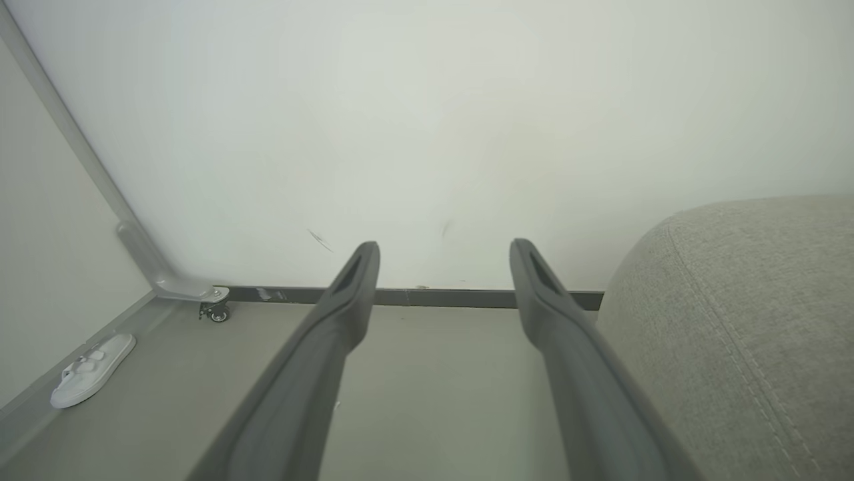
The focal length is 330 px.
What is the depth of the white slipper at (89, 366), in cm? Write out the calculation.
Real size ≈ 7.1 cm
Edges: (81, 356), (103, 385)
Size in the image = √((103 - 81)² + (385 - 356)²) = 36 px
Depth = focal length · real size / size in the image = 330 · 7.1 / 36 = 65.1 cm
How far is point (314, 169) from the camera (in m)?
0.550
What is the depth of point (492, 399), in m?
0.491
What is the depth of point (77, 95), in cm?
55.9
